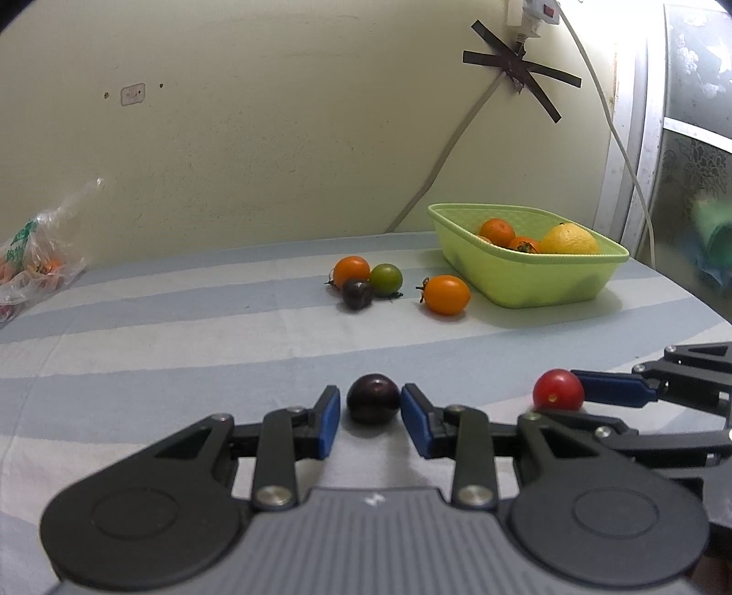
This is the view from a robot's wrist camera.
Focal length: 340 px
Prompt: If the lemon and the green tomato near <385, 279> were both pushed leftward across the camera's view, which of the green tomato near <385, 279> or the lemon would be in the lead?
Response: the green tomato

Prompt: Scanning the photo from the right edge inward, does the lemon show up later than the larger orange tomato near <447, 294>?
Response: no

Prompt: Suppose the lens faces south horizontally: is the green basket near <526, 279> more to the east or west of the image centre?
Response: west

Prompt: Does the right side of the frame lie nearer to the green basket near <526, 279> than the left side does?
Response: yes

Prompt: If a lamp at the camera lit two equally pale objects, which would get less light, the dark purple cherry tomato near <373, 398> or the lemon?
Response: the lemon

